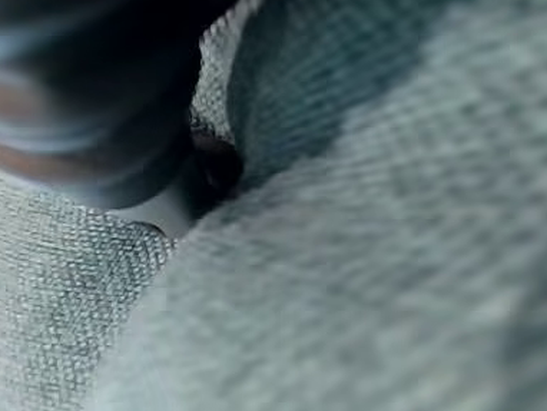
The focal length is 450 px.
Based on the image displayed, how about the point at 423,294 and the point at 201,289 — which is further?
the point at 201,289

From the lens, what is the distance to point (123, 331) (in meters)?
0.092

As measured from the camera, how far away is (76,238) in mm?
105

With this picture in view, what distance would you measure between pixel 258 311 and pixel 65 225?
2.60 inches

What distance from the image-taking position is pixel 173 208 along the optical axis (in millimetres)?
89

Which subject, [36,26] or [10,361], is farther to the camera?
[10,361]

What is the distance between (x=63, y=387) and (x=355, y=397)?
0.086 m

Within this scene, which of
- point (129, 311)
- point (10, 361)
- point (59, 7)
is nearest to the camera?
point (59, 7)

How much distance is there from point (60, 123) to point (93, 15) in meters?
0.016

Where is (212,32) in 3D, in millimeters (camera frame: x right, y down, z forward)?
(-12, -35, 92)

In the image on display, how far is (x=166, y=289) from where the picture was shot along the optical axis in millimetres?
83

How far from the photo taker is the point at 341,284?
5.9 cm

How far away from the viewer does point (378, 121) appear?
66 millimetres

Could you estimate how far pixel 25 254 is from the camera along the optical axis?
11.5 centimetres

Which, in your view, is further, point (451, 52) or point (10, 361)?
point (10, 361)

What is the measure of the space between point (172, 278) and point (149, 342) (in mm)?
12

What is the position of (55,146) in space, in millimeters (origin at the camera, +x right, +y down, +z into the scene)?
(-31, -8, 62)

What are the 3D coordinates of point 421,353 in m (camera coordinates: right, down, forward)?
(0.016, 0.016, 0.051)

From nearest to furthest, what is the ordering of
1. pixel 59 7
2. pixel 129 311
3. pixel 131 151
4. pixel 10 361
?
pixel 59 7 → pixel 131 151 → pixel 129 311 → pixel 10 361

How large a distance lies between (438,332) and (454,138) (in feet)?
0.077

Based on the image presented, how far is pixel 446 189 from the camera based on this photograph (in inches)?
2.26

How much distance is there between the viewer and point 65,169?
6.7 cm
